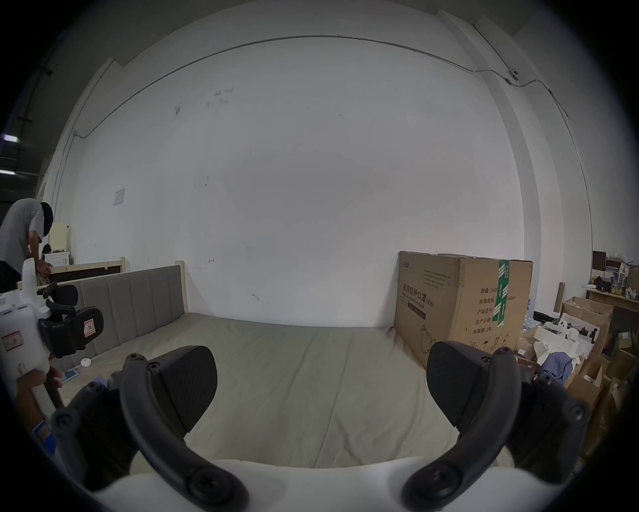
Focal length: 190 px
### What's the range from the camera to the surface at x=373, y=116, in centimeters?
approximately 109 cm

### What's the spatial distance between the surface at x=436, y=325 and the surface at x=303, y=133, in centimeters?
approximately 136 cm

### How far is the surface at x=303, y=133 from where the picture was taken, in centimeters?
approximately 112 cm

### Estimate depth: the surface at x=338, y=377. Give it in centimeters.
approximately 64 cm

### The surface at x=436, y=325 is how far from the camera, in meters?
approximately 0.65 m

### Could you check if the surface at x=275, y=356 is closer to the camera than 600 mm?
no

